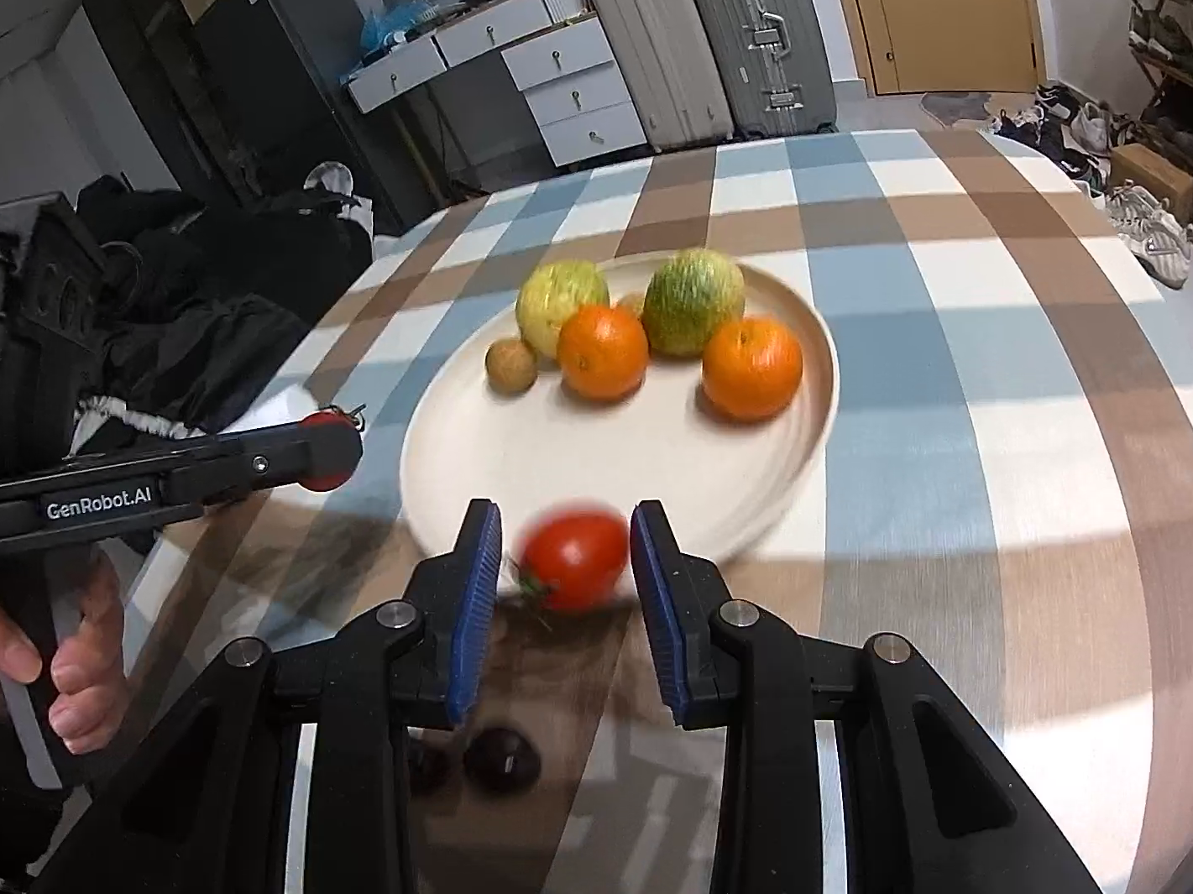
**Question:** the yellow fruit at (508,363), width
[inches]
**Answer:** 1.0 inches

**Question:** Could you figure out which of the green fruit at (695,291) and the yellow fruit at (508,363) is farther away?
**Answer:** the yellow fruit

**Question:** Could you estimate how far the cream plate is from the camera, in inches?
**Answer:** 9.3 inches

